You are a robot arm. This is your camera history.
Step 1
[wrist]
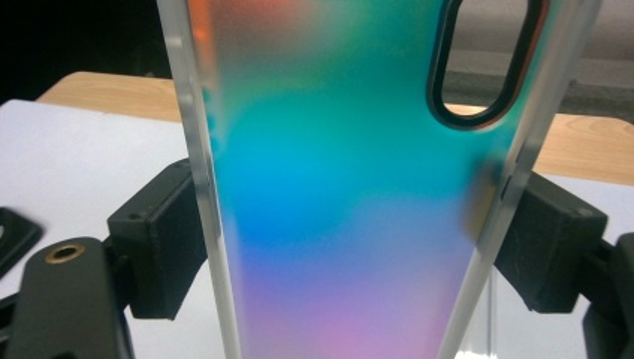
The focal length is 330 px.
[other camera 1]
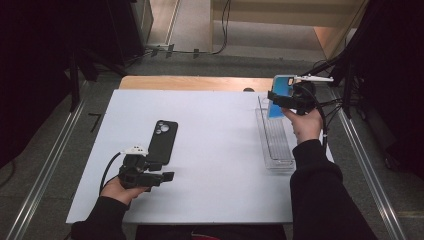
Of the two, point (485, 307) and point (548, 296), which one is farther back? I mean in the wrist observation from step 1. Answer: Point (485, 307).
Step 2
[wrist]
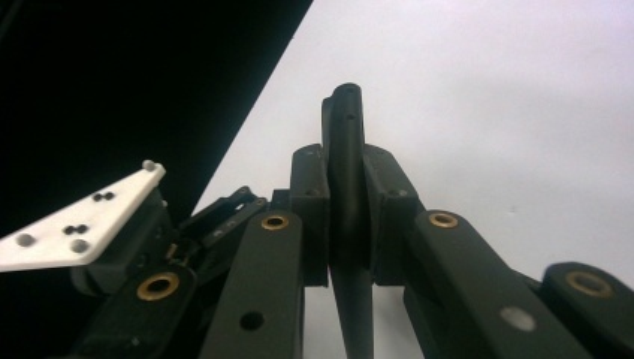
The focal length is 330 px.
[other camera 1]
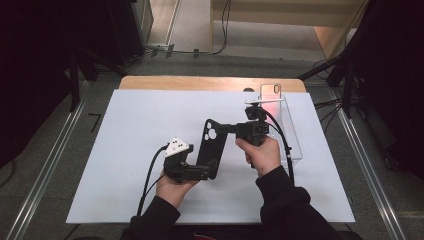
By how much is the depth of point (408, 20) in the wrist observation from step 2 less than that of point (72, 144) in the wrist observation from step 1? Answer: 2 inches.
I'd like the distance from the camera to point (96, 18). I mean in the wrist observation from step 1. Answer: 48 inches.
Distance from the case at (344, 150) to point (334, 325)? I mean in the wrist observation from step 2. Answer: 8 inches.
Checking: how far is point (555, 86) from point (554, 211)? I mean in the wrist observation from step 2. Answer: 4 inches.
